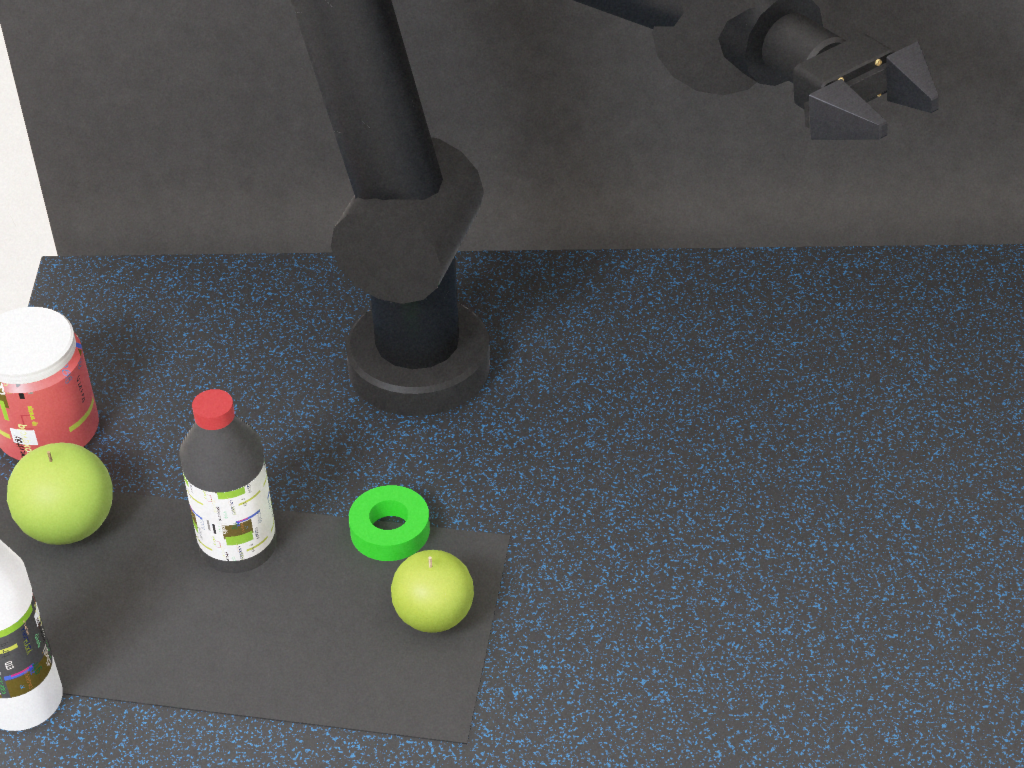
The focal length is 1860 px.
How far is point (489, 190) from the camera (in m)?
1.80
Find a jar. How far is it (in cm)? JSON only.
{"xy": [42, 383], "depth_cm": 150.6}
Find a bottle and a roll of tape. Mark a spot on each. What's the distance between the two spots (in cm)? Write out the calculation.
Bottle: at (227, 486), depth ≈ 140.7 cm
Roll of tape: at (389, 539), depth ≈ 147.4 cm
Gap in the image plane ≈ 12.6 cm
Depth gap = 147.4 - 140.7 = 6.7 cm
Straight-line distance = √(gap in the image plane² + depth gap²) = √(12.6² + 6.7²) = 14.3 cm
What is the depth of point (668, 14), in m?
1.41
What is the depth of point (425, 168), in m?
1.47
